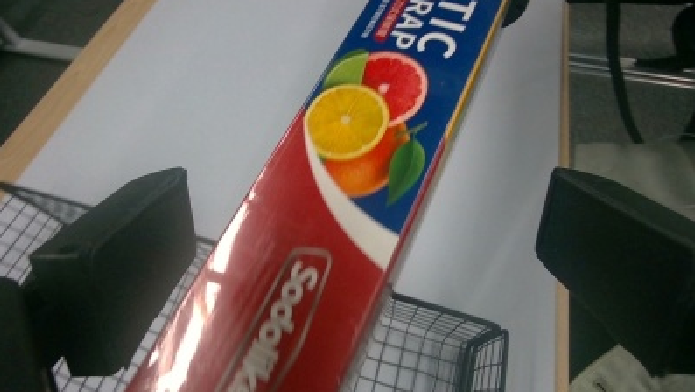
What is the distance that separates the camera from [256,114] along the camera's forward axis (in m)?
0.39

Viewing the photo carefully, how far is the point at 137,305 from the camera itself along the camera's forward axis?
6.9 centimetres

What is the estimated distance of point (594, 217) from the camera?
0.07m

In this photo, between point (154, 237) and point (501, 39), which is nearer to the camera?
point (154, 237)

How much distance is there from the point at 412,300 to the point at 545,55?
0.32m

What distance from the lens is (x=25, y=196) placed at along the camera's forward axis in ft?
0.94

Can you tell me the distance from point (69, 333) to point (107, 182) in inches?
14.08

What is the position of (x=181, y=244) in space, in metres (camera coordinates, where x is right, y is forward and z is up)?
(-0.037, 0.085, -0.011)

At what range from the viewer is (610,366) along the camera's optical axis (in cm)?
30.1

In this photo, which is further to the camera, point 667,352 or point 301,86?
point 301,86

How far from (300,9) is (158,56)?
0.596 feet

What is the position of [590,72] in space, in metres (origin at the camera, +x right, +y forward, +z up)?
(0.762, 1.195, 0.387)

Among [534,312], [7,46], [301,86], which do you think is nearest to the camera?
[534,312]

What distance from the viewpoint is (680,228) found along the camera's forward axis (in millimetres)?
63

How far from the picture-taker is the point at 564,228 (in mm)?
81

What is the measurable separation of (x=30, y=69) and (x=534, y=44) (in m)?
1.79

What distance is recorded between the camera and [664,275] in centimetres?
6.2

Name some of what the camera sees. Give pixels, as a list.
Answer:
- box [317,238]
